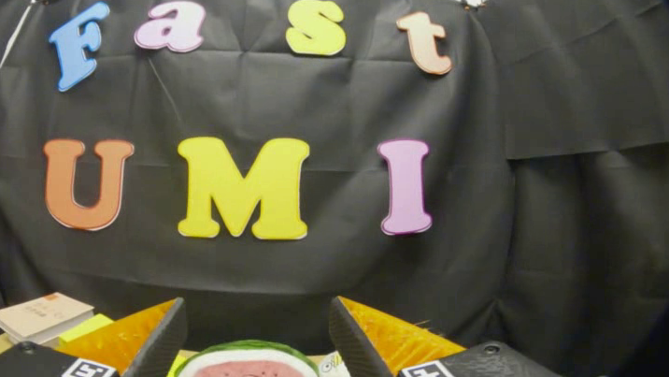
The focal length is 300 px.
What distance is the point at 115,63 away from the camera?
0.638 metres

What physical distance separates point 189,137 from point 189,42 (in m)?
0.332

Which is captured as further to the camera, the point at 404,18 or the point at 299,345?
the point at 404,18

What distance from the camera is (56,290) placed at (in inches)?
21.85

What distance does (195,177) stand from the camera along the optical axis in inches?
27.82

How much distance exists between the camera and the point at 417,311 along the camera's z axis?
85.4cm

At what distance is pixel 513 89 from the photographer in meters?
0.892

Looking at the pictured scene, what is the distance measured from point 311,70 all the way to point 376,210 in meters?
0.475

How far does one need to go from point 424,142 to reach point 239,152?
0.532m

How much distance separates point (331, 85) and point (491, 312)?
41.86 inches

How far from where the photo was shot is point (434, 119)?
0.872 metres

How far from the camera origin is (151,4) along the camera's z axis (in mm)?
659

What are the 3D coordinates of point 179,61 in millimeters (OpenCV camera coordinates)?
(-416, -408, 686)

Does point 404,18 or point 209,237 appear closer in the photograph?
point 209,237

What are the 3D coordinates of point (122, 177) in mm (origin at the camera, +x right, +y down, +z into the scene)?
(-557, -25, 659)

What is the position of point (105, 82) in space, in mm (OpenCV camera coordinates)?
(-653, -352, 635)

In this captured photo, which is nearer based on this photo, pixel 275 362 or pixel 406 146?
pixel 275 362

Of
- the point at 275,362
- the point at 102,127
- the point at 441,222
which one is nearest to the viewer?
the point at 275,362

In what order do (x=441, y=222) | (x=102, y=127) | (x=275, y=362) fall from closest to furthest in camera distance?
(x=275, y=362) < (x=102, y=127) < (x=441, y=222)

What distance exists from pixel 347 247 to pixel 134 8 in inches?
42.83

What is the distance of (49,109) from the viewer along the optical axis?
582 millimetres

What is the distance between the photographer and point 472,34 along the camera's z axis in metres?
0.960

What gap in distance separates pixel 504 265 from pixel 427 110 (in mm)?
676
